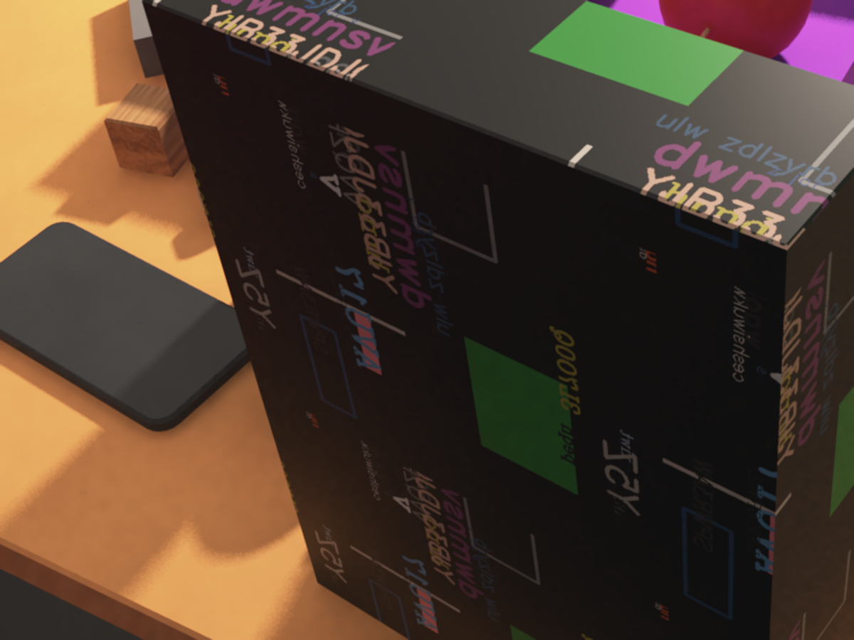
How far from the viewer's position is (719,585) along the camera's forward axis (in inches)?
17.21

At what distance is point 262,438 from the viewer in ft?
2.299

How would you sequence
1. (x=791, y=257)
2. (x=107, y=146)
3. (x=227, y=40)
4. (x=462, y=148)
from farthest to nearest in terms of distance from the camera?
(x=107, y=146)
(x=227, y=40)
(x=462, y=148)
(x=791, y=257)

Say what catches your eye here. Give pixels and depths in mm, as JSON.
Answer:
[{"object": "phone", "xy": [117, 326], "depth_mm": 755}]

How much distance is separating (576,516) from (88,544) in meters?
0.283

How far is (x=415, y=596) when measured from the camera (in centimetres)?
58.1

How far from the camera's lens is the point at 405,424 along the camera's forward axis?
1.640 ft

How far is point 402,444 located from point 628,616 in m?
0.092

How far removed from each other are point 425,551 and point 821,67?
1.379ft

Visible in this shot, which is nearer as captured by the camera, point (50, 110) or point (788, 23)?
point (788, 23)

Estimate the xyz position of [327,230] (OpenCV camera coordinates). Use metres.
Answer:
(-0.030, -0.027, 0.455)

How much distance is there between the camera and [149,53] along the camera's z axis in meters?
0.910

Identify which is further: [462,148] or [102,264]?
[102,264]

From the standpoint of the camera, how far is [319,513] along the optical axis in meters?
0.591

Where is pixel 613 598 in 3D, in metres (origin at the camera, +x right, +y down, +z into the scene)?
(0.058, 0.087, 0.482)

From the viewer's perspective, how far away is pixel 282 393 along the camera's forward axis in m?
0.545

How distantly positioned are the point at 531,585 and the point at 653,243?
0.186 meters

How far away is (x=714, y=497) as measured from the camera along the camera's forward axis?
1.349ft
